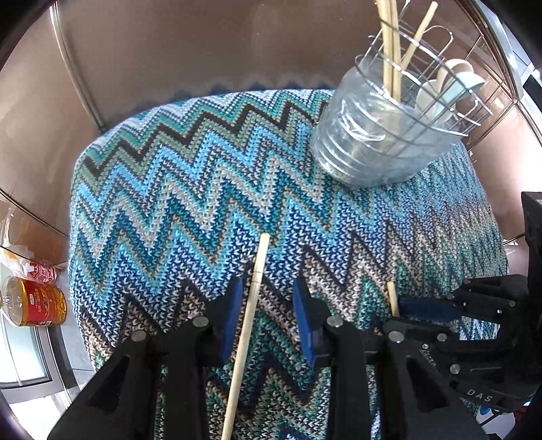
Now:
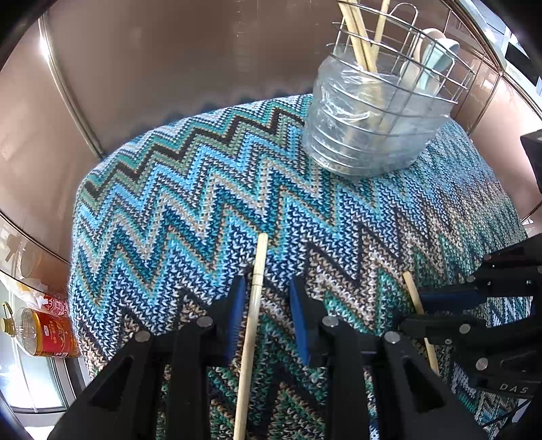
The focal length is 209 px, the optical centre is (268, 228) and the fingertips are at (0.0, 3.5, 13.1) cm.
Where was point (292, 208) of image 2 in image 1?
[293, 210]
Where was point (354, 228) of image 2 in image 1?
[347, 237]
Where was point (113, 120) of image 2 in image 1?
[116, 91]
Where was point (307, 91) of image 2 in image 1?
[320, 86]
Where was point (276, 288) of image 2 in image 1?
[272, 285]
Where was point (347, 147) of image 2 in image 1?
[354, 160]
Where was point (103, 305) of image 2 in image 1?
[106, 291]
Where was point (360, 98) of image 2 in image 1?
[378, 122]
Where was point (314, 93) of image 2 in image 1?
[332, 99]
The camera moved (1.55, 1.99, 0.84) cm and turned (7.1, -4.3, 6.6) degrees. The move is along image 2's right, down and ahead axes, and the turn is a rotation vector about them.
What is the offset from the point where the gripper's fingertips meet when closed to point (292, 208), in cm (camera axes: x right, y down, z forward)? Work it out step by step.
Same point in image 1: (293, 210)
Lens distortion: small
With the camera's turn undone = (293, 210) rotated by (-7.1, 4.3, -6.6) degrees = (308, 232)
Shift in y = 232 - 208 = 24 px
Pixels from centre = 232 - 228 = 4 px
Depth = (focal length * move down - pixels from centre * move ahead) / shift = (209 * 1.99 - 4 * 0.84) / 24 = (415.91 - 3.36) / 24 = 412.55 / 24 = 17.2 cm
Right of the camera = (x - centre x) * depth / focal length = (292 - 268) * 17.2 / 209 = 2.0 cm
Down from the camera = (y - centre y) * depth / focal length = (208 - 228) * 17.2 / 209 = -1.6 cm
Offset = (right, down, depth) - fingertips = (2.0, -1.6, 17.2) - (0.0, 3.5, 13.1) = (2.0, -5.1, 4.1) cm
Would closing now pinch that exact spot? no
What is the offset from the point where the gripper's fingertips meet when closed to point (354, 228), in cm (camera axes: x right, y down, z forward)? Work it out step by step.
Same point in image 1: (347, 237)
Lens distortion: small
With the camera's turn undone = (347, 237) rotated by (-7.1, 4.3, -6.6) degrees = (368, 253)
Shift in y = 253 - 228 = 25 px
Pixels from centre = 253 - 228 = 25 px
Depth = (focal length * move down - pixels from centre * move ahead) / shift = (209 * 1.99 - 25 * 0.84) / 25 = (415.91 - 21) / 25 = 394.91 / 25 = 15.8 cm
Right of the camera ≈ 6.9 cm
Down from the camera ≈ 0.1 cm
Offset = (right, down, depth) - fingertips = (6.9, 0.1, 15.8) - (0.0, 3.5, 13.1) = (6.9, -3.4, 2.7) cm
Would closing now pinch that exact spot? no
